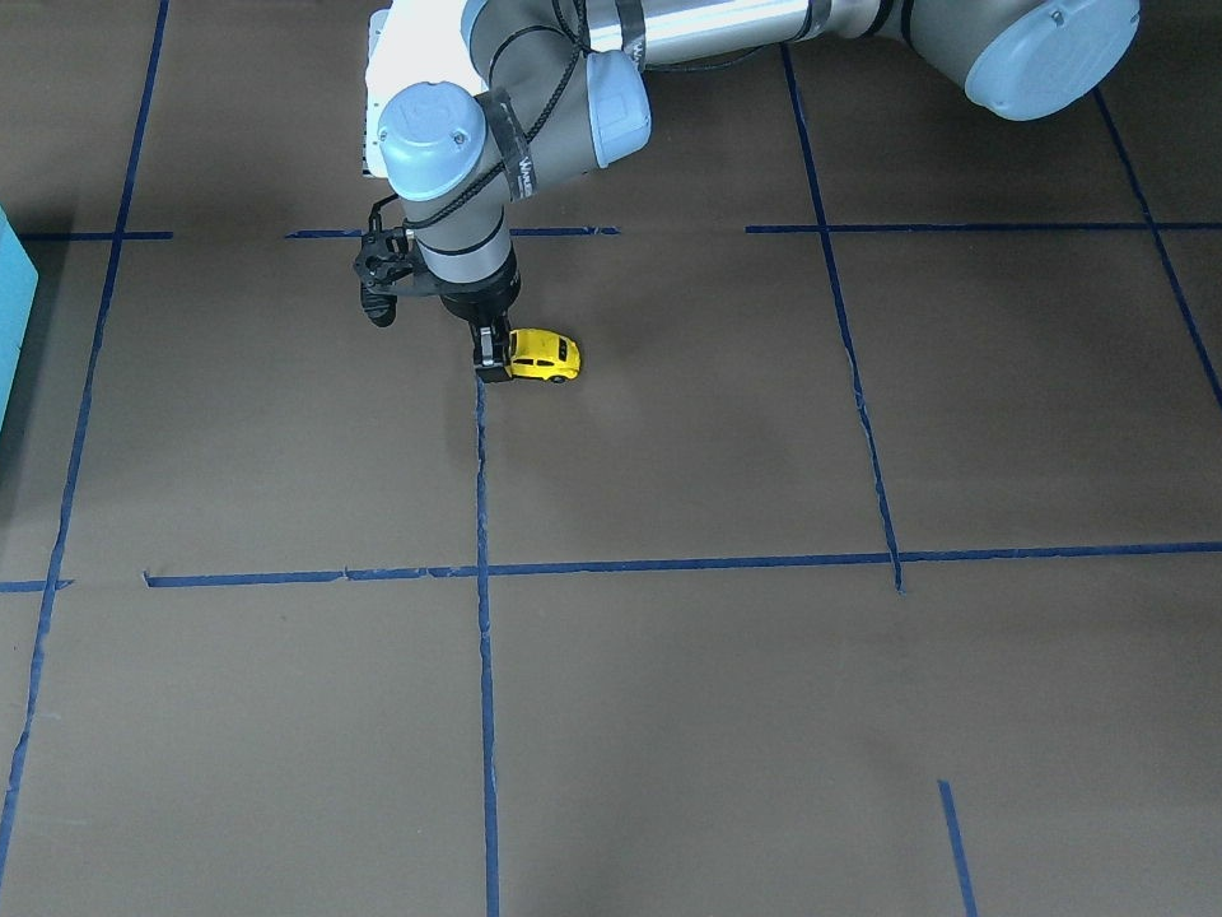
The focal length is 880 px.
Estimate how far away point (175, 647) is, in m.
0.789
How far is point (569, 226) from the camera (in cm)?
100.7
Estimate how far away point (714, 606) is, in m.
0.826
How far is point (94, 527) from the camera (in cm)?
83.5
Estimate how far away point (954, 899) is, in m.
0.728
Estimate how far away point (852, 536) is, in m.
0.865
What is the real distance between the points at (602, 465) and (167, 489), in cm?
42.5
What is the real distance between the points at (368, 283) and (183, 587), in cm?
33.2
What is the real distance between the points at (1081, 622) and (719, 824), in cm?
40.7
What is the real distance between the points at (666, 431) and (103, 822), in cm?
61.8
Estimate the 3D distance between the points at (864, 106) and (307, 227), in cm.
70.2
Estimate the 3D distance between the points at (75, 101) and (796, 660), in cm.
103.4
